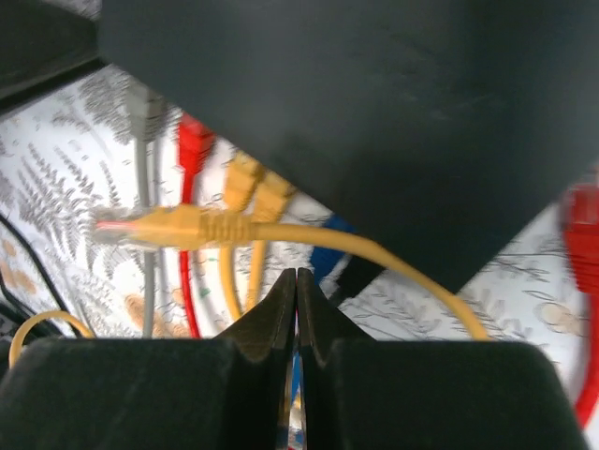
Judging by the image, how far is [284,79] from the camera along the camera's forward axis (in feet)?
0.357

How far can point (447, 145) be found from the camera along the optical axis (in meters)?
0.096

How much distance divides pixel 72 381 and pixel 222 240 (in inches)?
3.20

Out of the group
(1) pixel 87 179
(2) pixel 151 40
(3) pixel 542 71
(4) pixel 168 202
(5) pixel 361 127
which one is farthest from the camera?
(1) pixel 87 179

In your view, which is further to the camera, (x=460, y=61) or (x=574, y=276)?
(x=574, y=276)

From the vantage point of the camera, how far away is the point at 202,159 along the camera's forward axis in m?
0.159

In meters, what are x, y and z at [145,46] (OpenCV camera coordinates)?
(-0.054, -0.064, 0.128)

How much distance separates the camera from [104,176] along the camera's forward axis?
0.712ft

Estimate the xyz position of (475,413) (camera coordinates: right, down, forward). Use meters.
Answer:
(0.015, 0.015, 0.030)

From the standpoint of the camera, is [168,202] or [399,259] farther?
[168,202]

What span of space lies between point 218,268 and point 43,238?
184mm

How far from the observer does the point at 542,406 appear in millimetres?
30

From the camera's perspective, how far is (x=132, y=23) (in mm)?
126

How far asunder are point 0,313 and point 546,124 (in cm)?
55.4

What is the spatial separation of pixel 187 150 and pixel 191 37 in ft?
0.155

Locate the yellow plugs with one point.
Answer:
(255,182)

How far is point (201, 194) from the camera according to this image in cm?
18.5

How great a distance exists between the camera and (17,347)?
0.373 m
